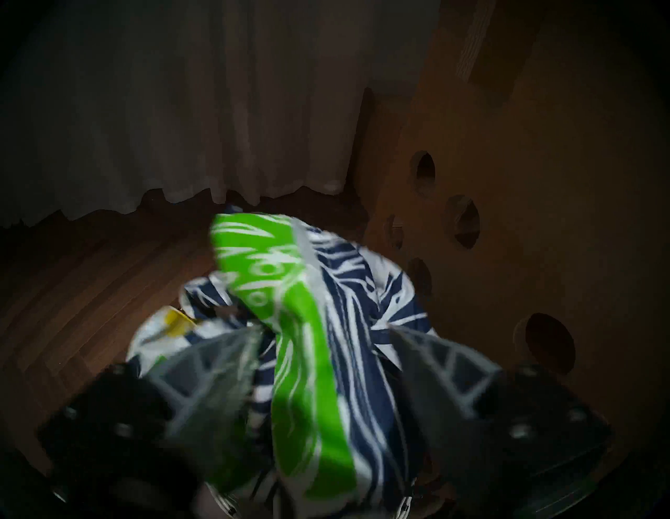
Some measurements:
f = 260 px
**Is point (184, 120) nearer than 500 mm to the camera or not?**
No

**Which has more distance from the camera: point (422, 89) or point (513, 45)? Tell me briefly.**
Probably point (422, 89).

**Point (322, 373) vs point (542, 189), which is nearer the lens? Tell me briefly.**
Point (322, 373), it seems.

